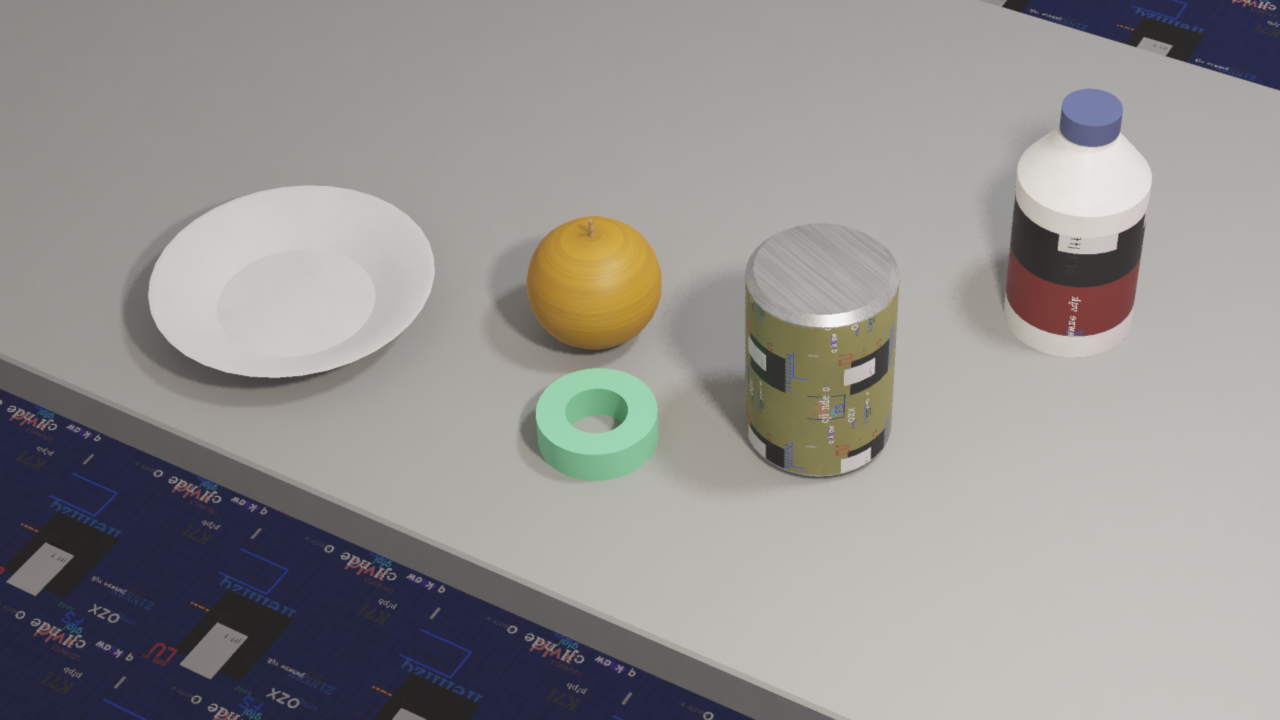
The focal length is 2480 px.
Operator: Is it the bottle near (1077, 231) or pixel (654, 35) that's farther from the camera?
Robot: Pixel (654, 35)
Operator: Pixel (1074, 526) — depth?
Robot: Roughly 121 cm
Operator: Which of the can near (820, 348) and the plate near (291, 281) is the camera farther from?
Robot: The plate
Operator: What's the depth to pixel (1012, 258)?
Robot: Roughly 129 cm
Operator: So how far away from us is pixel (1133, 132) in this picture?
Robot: Roughly 143 cm
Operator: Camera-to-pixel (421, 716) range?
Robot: Roughly 214 cm
